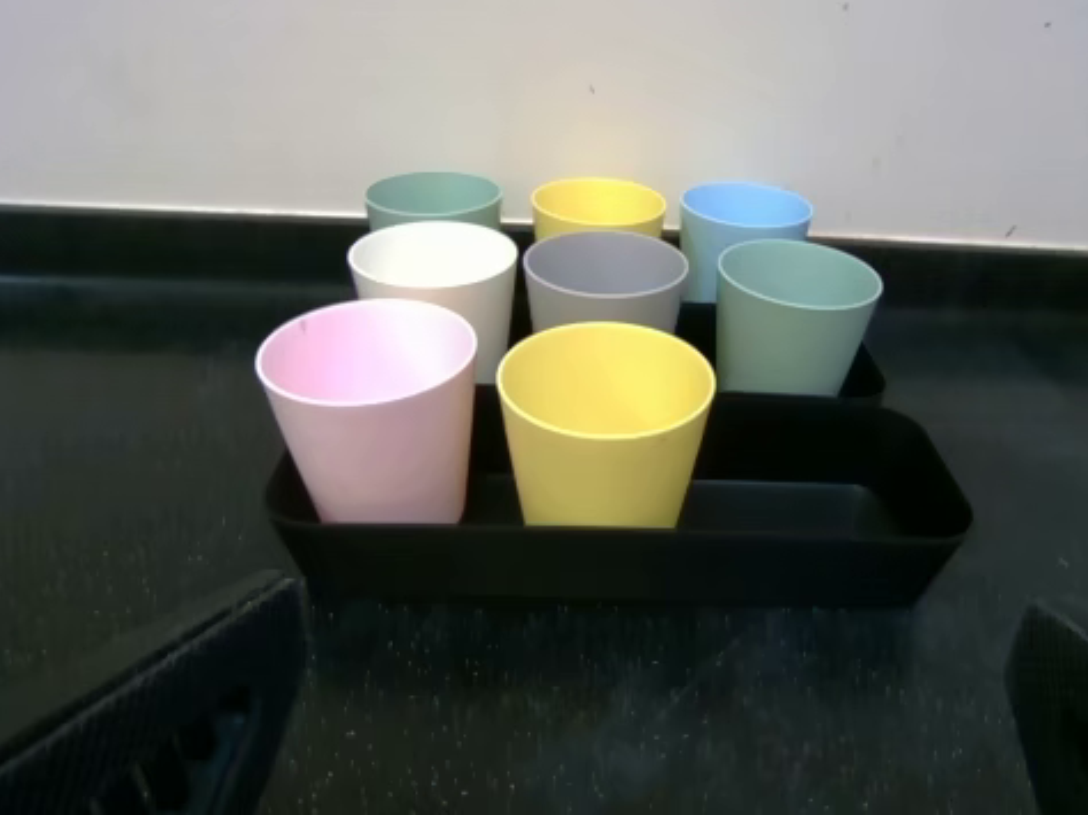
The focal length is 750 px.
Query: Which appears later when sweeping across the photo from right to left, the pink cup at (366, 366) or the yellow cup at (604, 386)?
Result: the pink cup
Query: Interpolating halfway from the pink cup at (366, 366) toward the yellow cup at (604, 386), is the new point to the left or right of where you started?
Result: right
